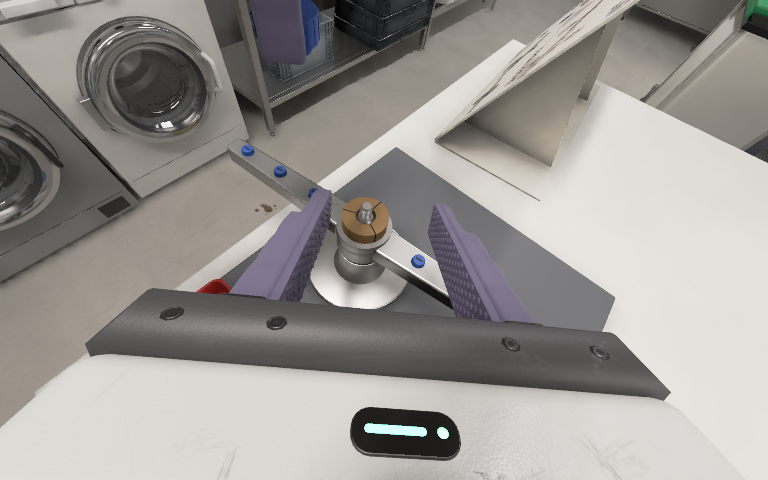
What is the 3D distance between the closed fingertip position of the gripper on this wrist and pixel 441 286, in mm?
93

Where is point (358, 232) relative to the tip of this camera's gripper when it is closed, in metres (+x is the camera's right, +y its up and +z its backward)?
(-0.020, -0.013, -0.044)

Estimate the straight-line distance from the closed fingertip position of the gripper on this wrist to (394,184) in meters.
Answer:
0.217

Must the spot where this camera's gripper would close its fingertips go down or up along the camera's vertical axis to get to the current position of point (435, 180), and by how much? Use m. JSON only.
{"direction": "up", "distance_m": 0.068}

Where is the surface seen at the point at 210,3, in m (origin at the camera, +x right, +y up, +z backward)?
(-0.949, 1.294, -1.607)

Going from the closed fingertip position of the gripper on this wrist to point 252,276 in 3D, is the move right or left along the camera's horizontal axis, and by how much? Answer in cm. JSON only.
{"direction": "left", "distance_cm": 4.4}

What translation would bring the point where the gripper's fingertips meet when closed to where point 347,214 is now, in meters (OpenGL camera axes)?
(-0.030, 0.003, -0.052)

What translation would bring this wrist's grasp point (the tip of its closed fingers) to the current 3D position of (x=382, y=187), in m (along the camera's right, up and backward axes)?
(0.000, 0.054, -0.203)

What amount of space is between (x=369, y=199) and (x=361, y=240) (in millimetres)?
41

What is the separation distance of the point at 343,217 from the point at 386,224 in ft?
0.125

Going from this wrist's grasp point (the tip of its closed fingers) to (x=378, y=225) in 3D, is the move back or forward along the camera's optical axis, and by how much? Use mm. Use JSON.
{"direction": "forward", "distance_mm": 50}

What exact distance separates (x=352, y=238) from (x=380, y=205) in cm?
4.0

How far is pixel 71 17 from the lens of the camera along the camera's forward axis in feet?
2.854

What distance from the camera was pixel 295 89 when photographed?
162.8 cm

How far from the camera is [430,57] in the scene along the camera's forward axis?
236.7 centimetres

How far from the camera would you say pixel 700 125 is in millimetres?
1218

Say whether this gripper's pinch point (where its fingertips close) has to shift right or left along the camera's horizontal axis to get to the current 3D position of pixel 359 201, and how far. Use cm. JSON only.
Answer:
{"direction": "left", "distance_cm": 2.1}

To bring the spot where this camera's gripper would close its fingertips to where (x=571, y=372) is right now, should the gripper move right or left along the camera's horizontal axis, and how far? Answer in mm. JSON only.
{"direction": "right", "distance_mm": 46}

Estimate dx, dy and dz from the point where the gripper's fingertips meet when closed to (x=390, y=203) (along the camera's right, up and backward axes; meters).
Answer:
(0.011, 0.030, -0.190)

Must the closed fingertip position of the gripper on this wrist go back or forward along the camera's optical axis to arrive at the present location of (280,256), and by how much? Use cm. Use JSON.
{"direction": "back", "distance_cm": 9.2}
